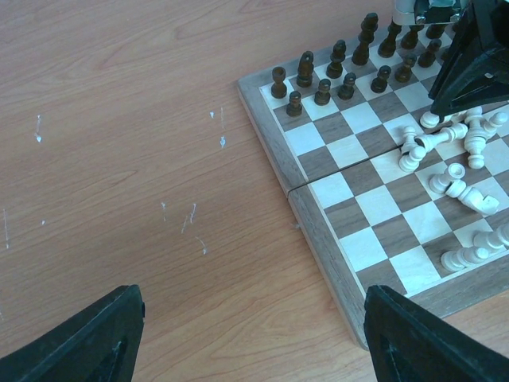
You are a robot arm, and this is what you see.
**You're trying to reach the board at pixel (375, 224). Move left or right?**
Right.

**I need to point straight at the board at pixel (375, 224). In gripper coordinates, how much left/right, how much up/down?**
106 mm to the right, 67 mm down.

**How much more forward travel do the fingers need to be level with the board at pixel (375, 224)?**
Approx. 161 mm.

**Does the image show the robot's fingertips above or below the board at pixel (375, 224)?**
Below.

